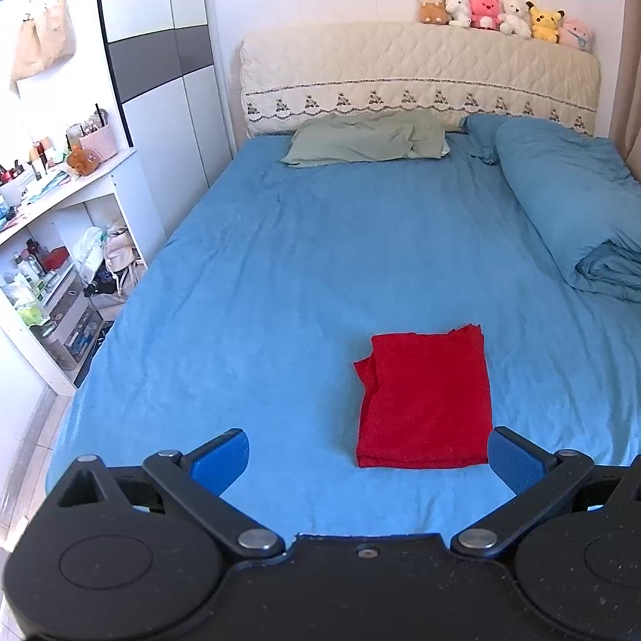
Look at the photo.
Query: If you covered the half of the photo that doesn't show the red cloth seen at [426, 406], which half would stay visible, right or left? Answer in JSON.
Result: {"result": "right"}
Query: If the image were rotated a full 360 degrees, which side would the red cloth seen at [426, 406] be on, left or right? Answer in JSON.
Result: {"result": "right"}
